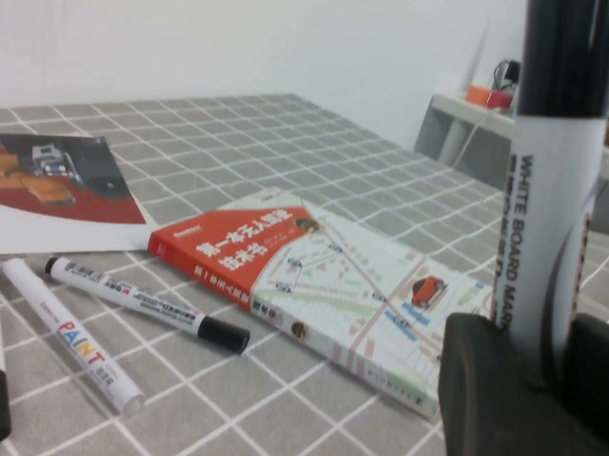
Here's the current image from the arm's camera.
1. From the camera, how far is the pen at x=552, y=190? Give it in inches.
Somewhere near 4in.
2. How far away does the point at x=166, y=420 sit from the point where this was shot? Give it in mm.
It's about 311mm away.
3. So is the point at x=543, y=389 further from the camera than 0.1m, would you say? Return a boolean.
False
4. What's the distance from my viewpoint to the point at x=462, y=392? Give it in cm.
10cm or so.
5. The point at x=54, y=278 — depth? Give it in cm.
Roughly 39cm from the viewpoint.
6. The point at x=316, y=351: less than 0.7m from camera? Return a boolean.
True
